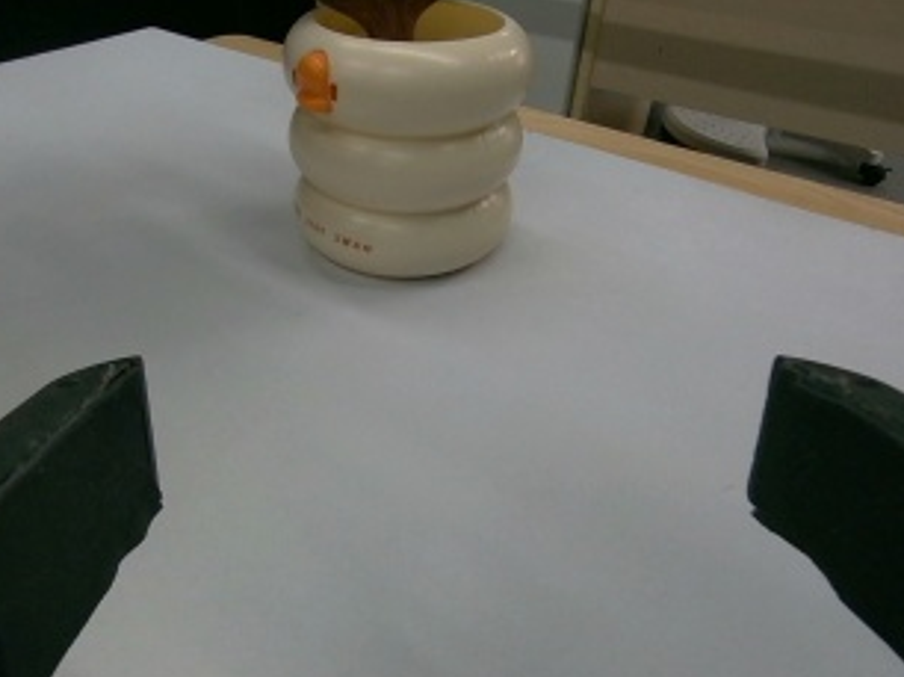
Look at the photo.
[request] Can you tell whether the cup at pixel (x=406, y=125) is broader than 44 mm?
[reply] yes
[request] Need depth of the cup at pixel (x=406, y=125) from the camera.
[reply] Roughly 9.4 in.
